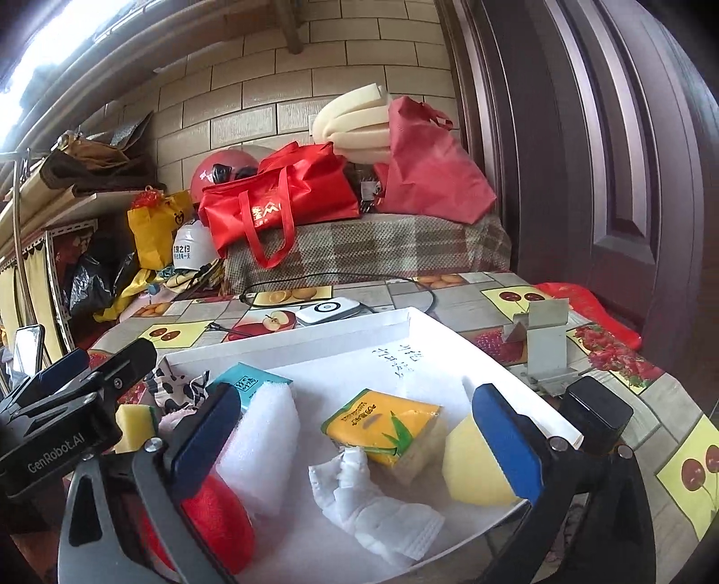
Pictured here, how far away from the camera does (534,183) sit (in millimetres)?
553

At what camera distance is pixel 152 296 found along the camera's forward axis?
25.96 inches

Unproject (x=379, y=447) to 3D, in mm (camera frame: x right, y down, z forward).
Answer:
(13, 79, 139)

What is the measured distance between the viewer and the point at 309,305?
0.481 meters

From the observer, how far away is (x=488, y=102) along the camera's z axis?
22.19 inches

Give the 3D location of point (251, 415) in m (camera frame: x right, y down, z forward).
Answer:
(-0.065, 0.069, 0.154)

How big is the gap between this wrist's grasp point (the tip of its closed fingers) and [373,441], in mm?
45

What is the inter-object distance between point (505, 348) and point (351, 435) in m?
0.229

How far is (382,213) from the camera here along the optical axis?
691 millimetres

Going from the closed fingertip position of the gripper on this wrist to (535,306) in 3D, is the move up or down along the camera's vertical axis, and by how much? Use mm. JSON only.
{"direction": "up", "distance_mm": 35}

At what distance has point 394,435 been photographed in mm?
144

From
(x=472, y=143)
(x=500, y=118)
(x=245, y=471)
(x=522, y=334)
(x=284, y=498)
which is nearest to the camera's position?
(x=245, y=471)

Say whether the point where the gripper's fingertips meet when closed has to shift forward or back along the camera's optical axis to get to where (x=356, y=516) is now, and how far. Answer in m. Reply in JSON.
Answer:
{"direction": "back", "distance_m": 0.023}

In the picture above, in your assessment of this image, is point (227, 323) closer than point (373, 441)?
No

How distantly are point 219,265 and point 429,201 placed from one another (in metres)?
0.603

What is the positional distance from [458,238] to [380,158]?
31.7 cm

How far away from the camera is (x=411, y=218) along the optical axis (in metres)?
0.606

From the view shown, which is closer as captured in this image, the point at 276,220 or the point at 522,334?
the point at 522,334

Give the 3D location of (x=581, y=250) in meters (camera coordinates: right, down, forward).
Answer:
(0.596, -0.145, 0.544)

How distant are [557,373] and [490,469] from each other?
6.49 inches

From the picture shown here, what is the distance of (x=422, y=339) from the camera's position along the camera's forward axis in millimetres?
303

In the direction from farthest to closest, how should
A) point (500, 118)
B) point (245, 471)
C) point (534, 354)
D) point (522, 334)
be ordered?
point (500, 118) → point (522, 334) → point (534, 354) → point (245, 471)

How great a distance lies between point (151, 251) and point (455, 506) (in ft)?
3.132

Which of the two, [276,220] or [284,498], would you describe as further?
[276,220]

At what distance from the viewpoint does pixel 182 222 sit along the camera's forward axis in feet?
2.484

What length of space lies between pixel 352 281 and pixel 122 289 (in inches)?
30.38

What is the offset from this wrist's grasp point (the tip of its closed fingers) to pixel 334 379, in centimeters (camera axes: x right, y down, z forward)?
(-2.3, 3.8, 14.0)
